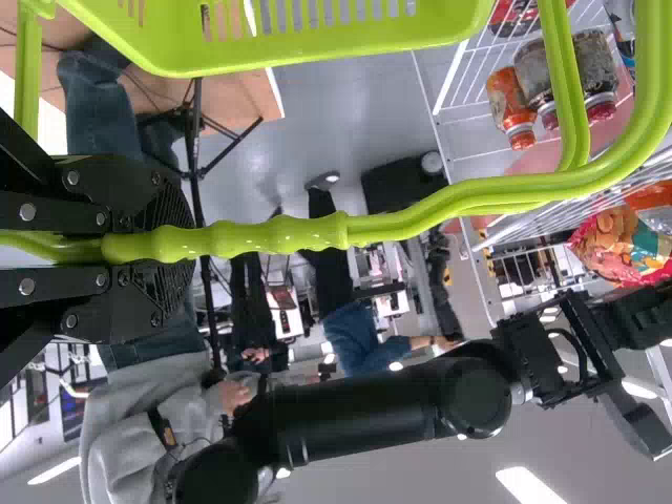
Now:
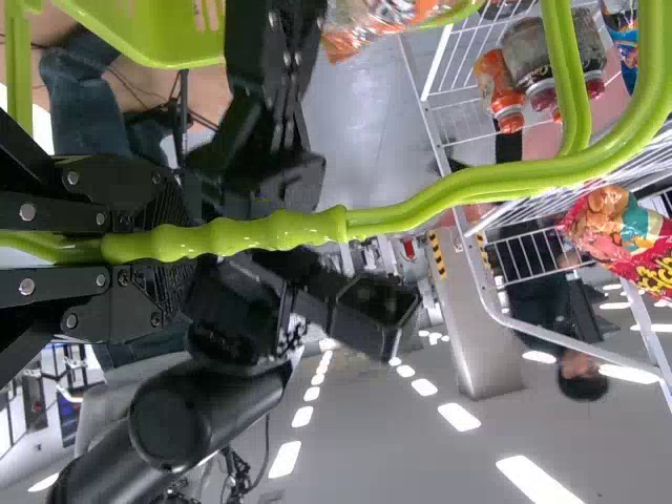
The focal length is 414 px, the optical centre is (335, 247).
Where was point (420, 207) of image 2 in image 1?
moved
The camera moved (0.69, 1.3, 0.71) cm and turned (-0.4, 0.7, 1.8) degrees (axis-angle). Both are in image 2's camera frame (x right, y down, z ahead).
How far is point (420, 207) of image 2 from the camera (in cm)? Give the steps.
Same point in image 1: it moved, so can't triangulate
Depth by eye ≈ 16.2 cm
